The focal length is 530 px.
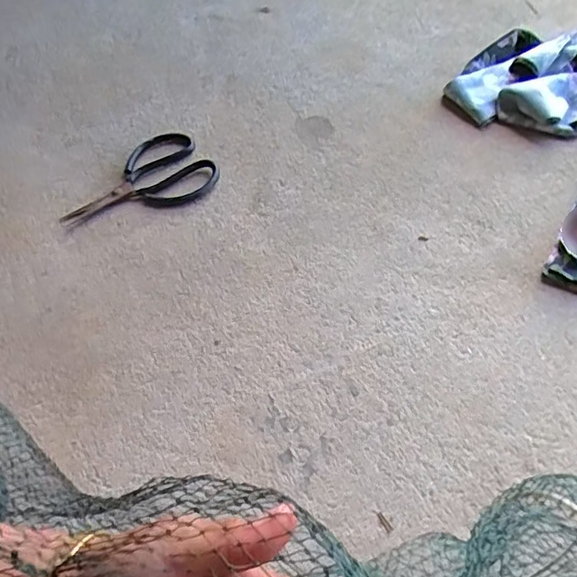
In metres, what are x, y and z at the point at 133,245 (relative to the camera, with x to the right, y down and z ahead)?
(-0.171, -0.048, 0.590)

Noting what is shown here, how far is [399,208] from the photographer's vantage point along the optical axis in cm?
62.8

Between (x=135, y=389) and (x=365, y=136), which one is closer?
(x=135, y=389)

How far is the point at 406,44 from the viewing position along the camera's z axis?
2.715 feet

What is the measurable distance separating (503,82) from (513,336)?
1.255 ft

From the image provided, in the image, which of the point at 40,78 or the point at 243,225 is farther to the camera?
the point at 40,78

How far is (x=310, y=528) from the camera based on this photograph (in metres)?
0.22

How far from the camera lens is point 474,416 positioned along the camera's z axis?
481 millimetres

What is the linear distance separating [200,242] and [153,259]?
0.06 meters

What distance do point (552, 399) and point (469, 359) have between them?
79 mm

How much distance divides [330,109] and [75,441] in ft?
1.72

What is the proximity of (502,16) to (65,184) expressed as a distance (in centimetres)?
72.2

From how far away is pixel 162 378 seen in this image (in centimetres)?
50.7

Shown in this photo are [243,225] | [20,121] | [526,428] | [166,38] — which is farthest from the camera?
[166,38]

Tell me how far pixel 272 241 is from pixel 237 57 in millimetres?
366

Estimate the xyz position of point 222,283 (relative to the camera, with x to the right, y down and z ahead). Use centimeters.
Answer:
(-7.0, -0.5, 56.8)

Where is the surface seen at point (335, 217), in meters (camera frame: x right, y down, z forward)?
(0.055, -0.082, 0.620)

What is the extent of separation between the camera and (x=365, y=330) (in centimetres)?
53.3

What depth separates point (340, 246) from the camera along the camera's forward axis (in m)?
0.60

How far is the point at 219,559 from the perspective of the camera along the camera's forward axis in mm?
213

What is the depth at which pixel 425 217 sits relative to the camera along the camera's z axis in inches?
24.33

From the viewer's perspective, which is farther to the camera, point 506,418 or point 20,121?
point 20,121

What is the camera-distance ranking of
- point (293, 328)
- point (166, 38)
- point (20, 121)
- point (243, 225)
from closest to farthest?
point (293, 328)
point (243, 225)
point (20, 121)
point (166, 38)
